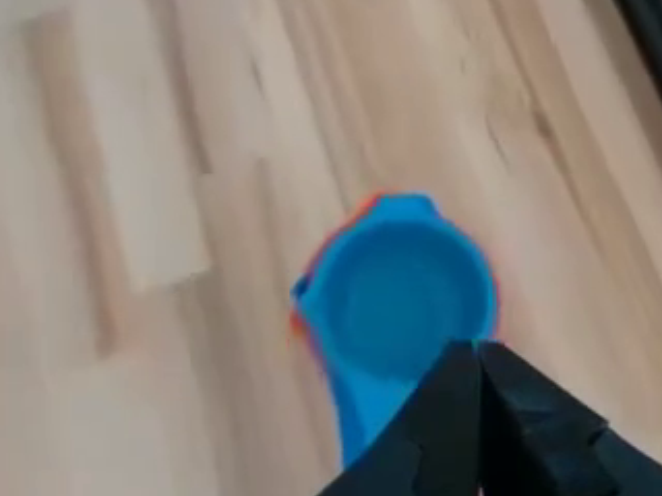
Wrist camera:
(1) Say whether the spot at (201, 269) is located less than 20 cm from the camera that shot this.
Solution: No
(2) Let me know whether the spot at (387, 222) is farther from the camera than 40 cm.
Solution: No
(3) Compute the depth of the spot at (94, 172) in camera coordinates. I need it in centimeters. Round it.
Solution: 37
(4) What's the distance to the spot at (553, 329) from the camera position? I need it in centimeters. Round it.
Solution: 31
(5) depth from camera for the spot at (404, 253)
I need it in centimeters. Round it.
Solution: 28
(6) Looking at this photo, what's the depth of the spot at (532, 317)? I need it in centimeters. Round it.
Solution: 32
